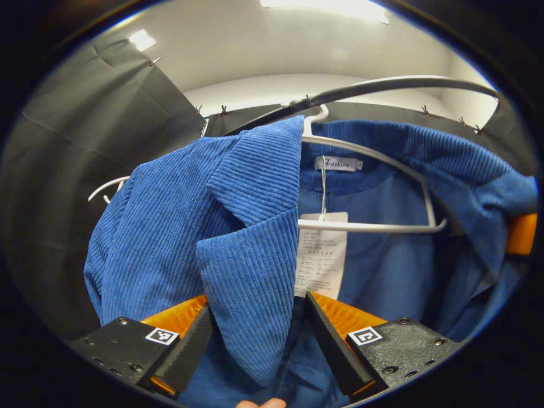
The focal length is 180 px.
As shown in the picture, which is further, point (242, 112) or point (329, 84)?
point (329, 84)

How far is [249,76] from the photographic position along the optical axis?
185.6 cm

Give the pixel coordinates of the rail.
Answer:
[384, 85]

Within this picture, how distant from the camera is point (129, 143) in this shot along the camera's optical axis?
1.777 feet

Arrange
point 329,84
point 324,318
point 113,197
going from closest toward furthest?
point 324,318 → point 113,197 → point 329,84

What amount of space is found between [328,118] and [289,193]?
0.906m

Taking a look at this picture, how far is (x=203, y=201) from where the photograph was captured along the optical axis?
13.3cm

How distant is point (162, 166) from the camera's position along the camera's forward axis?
0.494ft

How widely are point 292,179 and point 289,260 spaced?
0.063m

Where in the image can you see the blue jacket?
(243, 226)

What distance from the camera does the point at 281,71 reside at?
1.730 meters

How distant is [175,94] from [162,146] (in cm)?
39.6

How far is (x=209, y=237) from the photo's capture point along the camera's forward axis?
128 mm

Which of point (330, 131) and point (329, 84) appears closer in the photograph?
point (330, 131)

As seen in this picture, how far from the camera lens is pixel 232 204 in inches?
4.77

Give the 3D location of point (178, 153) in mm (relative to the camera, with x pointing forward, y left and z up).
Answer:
(158, 93, 58)

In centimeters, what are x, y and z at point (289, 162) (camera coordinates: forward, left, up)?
(13.2, -1.4, 3.5)

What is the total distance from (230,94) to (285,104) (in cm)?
221.2

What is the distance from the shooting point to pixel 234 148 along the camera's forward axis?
0.452 ft
